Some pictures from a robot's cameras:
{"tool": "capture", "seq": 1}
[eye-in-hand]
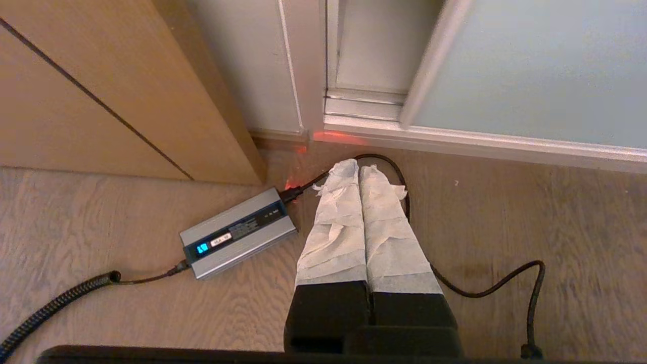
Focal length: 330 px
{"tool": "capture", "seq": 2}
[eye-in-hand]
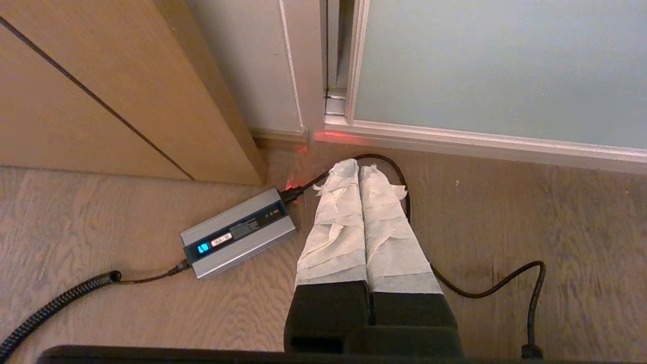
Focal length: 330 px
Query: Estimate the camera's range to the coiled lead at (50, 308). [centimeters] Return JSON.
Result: {"estimate_cm": 69.3}
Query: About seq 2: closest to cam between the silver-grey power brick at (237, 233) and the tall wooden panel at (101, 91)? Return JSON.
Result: {"estimate": "tall wooden panel"}
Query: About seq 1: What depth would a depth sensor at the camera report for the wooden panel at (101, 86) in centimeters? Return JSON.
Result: {"estimate_cm": 41.4}
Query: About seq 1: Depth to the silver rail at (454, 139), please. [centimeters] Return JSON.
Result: {"estimate_cm": 75.0}
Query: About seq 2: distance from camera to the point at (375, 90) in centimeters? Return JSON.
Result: {"estimate_cm": 64.2}
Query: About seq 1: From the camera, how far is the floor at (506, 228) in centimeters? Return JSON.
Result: {"estimate_cm": 74.5}
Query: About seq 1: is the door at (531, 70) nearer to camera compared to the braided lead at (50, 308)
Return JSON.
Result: {"estimate": true}
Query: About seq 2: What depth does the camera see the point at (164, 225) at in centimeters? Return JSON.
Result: {"estimate_cm": 75.6}
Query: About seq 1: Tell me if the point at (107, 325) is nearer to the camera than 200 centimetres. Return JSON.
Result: {"estimate": true}
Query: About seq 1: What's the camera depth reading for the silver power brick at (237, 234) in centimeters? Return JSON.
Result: {"estimate_cm": 69.0}
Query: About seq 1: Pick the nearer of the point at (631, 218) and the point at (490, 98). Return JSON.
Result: {"estimate": "point at (490, 98)"}
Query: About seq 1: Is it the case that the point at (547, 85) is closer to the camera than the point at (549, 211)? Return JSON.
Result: {"estimate": true}
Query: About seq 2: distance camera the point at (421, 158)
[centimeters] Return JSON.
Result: {"estimate_cm": 79.9}
